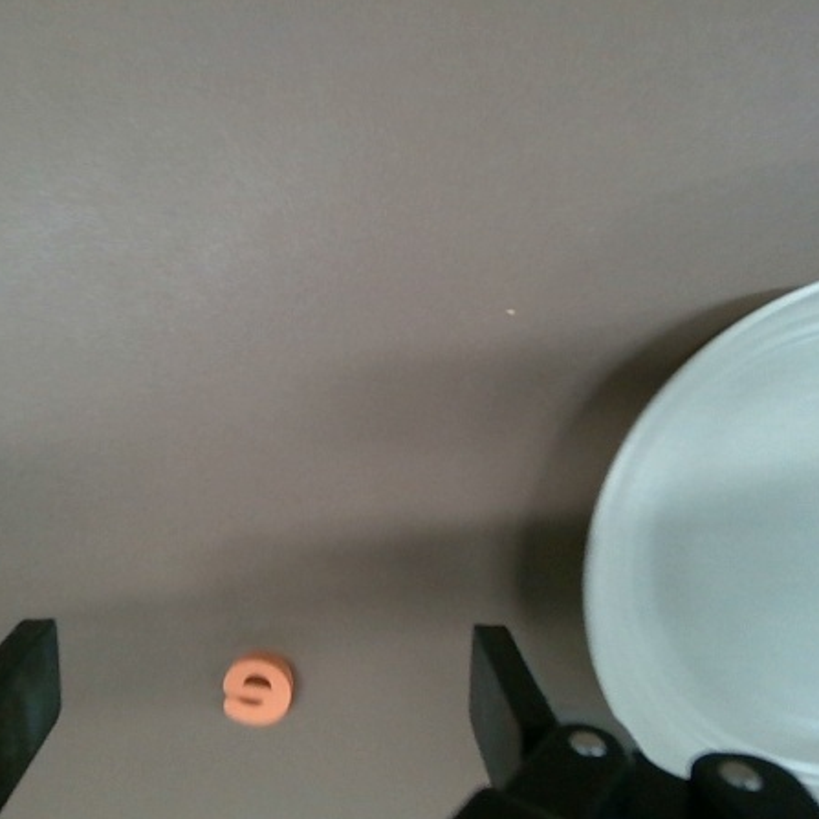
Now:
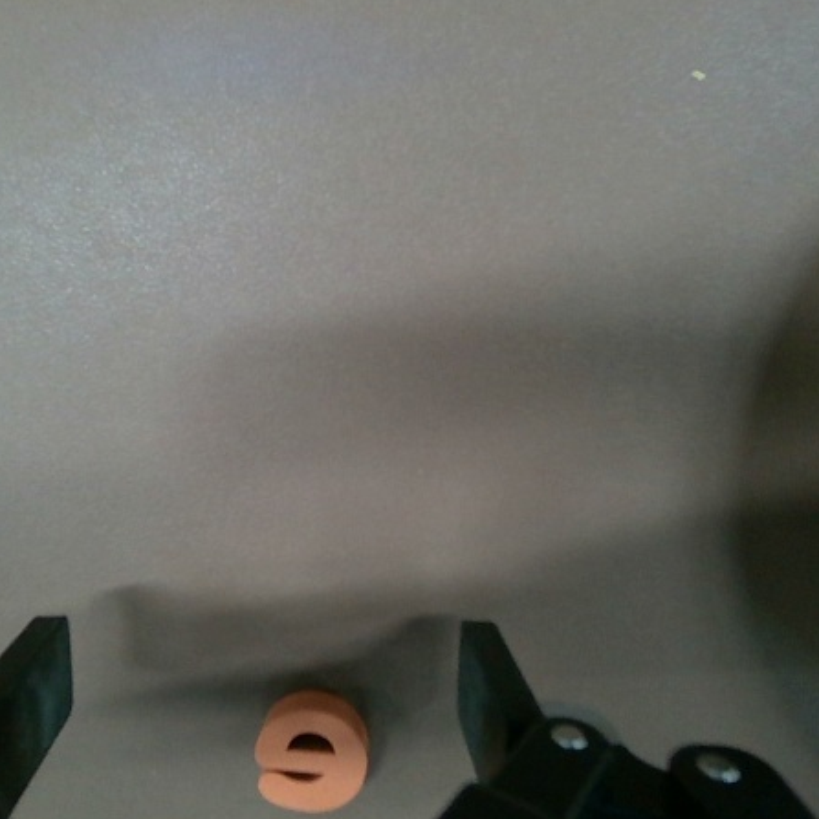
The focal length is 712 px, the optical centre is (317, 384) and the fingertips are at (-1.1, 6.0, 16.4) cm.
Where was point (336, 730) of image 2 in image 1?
[273, 673]
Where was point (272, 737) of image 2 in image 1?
[234, 676]
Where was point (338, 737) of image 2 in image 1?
[273, 678]
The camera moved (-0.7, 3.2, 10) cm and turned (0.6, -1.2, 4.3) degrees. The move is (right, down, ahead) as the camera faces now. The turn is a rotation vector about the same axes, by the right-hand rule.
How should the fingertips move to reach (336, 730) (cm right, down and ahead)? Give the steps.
Match in image 1: (273, 673)
Lens distortion: small
Without the rotation = (273, 673) rotated by (-0.6, 1.2, -4.3) degrees = (310, 683)
Parallax in y = 683 - 730 = -47 px
Pixels from centre = 683 - 384 = 299 px
Depth = (focal length * move down - pixels from centre * move ahead) / parallax = (712 * 3.2 - 299 * 10) / (-47) = (2278.4 - 2990) / (-47) = -711.6 / (-47) = 15.1 cm
Right of the camera = (x - centre x) * depth / focal length = (336 - 317) * 15.1 / 712 = 0.4 cm
Down from the camera = (y - centre y) * depth / focal length = (730 - 384) * 15.1 / 712 = 7.3 cm
From the fingertips = (right, down, depth) - fingertips = (0.4, 7.3, 15.1) - (-1.1, 6.0, 16.4) = (1.5, 1.3, -1.3) cm
Between the fingers? maybe
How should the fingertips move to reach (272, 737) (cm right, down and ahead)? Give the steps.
Match in image 1: (234, 676)
Lens distortion: small
Without the rotation = (234, 676) rotated by (-0.6, 1.2, -4.3) degrees = (271, 689)
Parallax in y = 689 - 737 = -48 px
Pixels from centre = 689 - 384 = 305 px
Depth = (focal length * move down - pixels from centre * move ahead) / parallax = (712 * 3.2 - 305 * 10) / (-48) = (2278.4 - 3050) / (-48) = -771.6 / (-48) = 16.1 cm
Right of the camera = (x - centre x) * depth / focal length = (272 - 317) * 16.1 / 712 = -1.0 cm
Down from the camera = (y - centre y) * depth / focal length = (737 - 384) * 16.1 / 712 = 8.0 cm
From the fingertips = (right, down, depth) - fingertips = (-1.0, 8.0, 16.1) - (-1.1, 6.0, 16.4) = (0.1, 2.0, -0.3) cm
Between the fingers? no
